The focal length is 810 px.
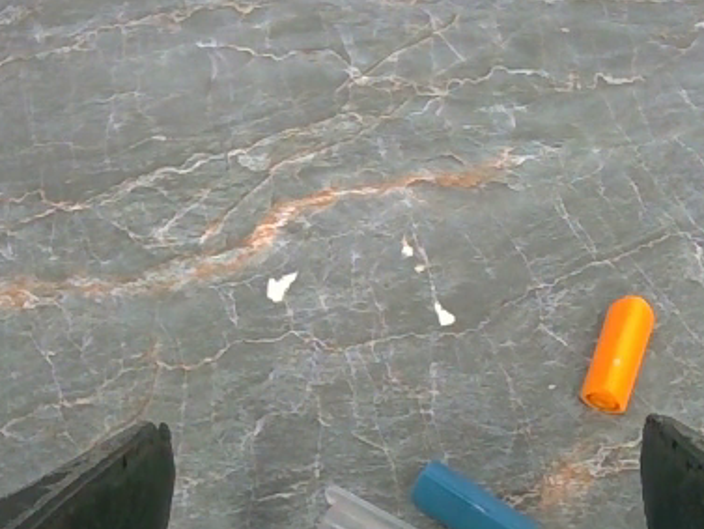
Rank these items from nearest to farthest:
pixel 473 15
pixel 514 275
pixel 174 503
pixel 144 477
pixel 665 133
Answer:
pixel 144 477 → pixel 174 503 → pixel 514 275 → pixel 665 133 → pixel 473 15

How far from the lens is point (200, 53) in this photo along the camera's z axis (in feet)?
0.939

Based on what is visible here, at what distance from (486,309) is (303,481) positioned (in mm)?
69

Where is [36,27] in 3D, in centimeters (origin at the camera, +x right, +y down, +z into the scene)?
(-10.9, -8.2, 29.8)

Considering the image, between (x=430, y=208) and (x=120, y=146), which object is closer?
(x=430, y=208)

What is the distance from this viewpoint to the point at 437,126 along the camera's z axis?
26.3 centimetres

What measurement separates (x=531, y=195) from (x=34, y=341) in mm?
149

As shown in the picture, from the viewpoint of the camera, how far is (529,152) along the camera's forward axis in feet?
0.835

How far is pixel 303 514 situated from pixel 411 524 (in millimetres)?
27

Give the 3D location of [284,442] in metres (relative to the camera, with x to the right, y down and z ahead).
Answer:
(-0.017, 0.046, 0.207)

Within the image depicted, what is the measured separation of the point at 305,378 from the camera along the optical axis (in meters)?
0.217

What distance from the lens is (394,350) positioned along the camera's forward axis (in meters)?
0.220

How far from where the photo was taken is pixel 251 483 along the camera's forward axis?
0.202m

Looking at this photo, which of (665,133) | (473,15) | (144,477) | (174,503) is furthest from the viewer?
(473,15)

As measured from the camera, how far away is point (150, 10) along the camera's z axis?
0.985 feet

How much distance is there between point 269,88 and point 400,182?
2.30 inches

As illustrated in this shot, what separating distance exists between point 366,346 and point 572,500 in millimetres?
68

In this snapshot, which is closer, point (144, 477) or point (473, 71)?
point (144, 477)

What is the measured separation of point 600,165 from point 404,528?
0.130m

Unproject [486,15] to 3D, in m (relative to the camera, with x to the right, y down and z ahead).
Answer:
(0.048, -0.087, 0.289)

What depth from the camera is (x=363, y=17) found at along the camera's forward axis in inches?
11.50

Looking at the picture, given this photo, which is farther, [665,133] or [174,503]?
[665,133]

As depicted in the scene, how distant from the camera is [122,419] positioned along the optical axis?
214 mm
